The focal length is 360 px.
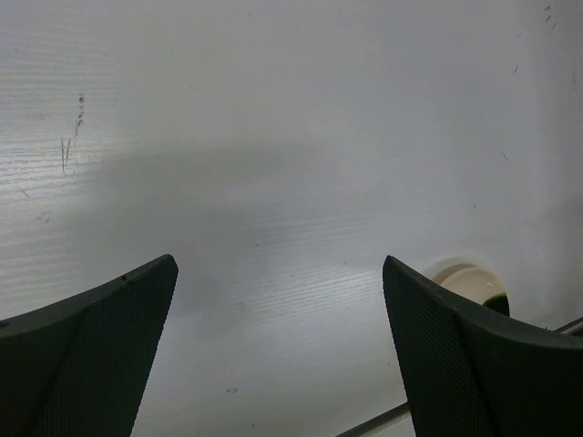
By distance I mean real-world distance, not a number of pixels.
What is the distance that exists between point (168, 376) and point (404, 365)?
198 millimetres

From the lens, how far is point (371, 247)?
327 mm

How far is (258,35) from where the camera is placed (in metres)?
0.258

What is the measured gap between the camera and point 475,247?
0.395 meters

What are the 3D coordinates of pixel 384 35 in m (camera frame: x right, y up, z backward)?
(0.081, 0.162, -0.309)

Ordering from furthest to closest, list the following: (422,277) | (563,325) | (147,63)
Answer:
(563,325), (147,63), (422,277)

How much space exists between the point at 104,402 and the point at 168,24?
22.4 cm

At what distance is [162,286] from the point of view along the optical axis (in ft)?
0.444

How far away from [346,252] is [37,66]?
252 millimetres

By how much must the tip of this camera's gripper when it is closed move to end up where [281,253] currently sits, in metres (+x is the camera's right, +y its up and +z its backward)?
(-0.002, -0.009, -0.136)

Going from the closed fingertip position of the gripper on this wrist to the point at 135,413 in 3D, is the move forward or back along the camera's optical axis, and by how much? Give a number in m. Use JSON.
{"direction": "back", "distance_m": 0.036}

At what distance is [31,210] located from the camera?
208mm

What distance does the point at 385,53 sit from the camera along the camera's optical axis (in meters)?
0.311

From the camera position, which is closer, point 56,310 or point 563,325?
point 56,310

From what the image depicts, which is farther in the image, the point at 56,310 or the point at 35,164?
the point at 35,164

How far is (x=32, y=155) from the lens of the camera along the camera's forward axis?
0.205 metres

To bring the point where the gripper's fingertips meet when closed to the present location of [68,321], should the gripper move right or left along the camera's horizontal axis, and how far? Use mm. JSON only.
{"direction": "left", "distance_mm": 45}

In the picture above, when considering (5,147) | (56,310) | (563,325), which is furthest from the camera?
(563,325)

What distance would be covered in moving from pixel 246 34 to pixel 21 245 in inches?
7.87

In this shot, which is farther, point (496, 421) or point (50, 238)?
point (50, 238)

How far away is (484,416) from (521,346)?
0.021 meters

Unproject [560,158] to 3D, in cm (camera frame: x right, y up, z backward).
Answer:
(34.6, 8.1, -45.5)

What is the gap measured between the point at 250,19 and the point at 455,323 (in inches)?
9.91

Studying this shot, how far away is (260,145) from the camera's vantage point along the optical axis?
0.268 metres

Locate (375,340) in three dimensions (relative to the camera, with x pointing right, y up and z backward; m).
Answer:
(0.081, -0.114, -0.341)

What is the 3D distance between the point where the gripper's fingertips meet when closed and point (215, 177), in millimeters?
125

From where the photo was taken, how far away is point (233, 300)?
27.1 centimetres
